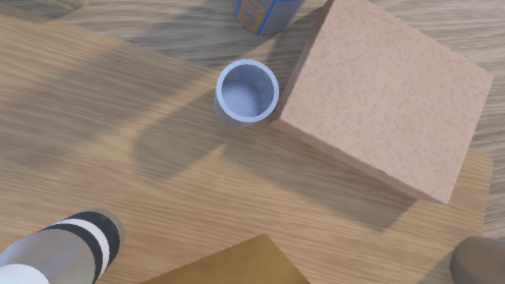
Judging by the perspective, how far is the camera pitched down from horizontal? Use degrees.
79
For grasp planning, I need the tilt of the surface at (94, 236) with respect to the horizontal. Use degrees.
90
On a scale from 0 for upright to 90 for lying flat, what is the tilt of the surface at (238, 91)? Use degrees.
90
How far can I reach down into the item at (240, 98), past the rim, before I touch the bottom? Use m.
0.037
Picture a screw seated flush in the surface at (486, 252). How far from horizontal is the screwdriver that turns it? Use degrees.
6
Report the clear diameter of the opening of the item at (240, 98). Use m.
0.036
